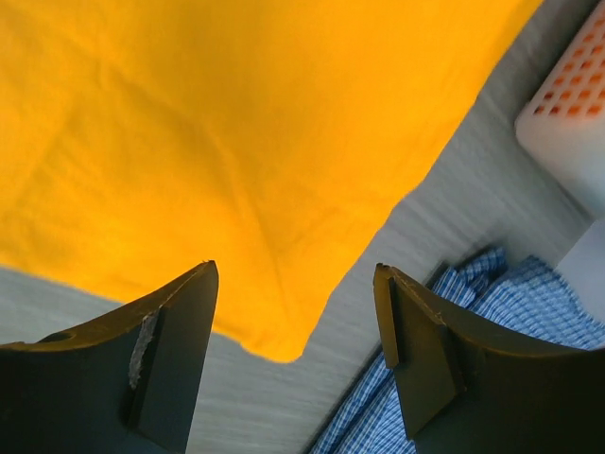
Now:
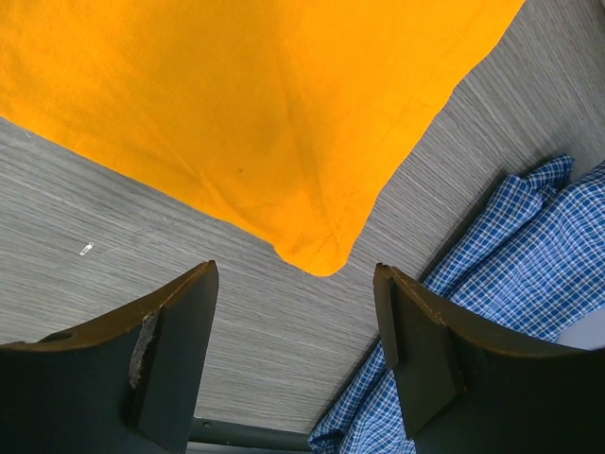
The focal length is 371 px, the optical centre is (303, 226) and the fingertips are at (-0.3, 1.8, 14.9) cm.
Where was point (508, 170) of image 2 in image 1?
[448, 262]
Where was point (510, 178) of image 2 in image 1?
[448, 272]
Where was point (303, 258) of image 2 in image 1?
[267, 349]
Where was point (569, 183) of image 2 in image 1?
[499, 276]
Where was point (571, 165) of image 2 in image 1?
[503, 258]
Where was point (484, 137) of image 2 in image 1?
[424, 239]
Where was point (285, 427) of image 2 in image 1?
out of view
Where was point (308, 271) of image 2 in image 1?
[272, 359]
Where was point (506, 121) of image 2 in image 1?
[443, 225]
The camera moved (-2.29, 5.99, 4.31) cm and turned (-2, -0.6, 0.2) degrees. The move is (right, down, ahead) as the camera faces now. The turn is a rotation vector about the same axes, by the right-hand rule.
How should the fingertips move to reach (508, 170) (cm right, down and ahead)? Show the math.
In image 1: (448, 262)
Lens distortion: small
Without the rotation = (448, 262) rotated by (2, 0.6, -0.2) degrees = (452, 249)
Parallax in y = 249 - 170 = 79 px
Pixels from centre = 249 - 226 = 23 px
Depth = (focal length * move down - pixels from centre * move ahead) / parallax = (371 * 5.99 - 23 * 4.31) / 79 = (2222.29 - 99.13) / 79 = 2123.16 / 79 = 26.9 cm
Right of the camera = (x - centre x) * depth / focal length = (508 - 303) * 26.9 / 371 = 14.9 cm
Down from the camera = (y - centre y) * depth / focal length = (170 - 226) * 26.9 / 371 = -4.1 cm
Offset = (right, down, depth) - fingertips = (14.9, -4.1, 26.9) - (-0.3, 1.8, 14.9) = (15.2, -5.9, 12.0) cm
Would closing now pinch that exact spot? no
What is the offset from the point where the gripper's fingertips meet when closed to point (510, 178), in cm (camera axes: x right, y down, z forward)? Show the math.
In image 1: (448, 272)
Lens distortion: small
Without the rotation = (448, 272) rotated by (2, 0.6, -0.2) degrees = (452, 259)
Parallax in y = 259 - 178 = 81 px
Pixels from centre = 259 - 226 = 33 px
Depth = (focal length * move down - pixels from centre * move ahead) / parallax = (371 * 5.99 - 33 * 4.31) / 81 = (2222.29 - 142.23) / 81 = 2080.06 / 81 = 25.7 cm
Right of the camera: about 14.5 cm
Down from the camera: about -3.4 cm
Offset = (right, down, depth) - fingertips = (14.5, -3.4, 25.7) - (-0.3, 1.8, 14.9) = (14.8, -5.2, 10.8) cm
Would closing now pinch that exact spot? no
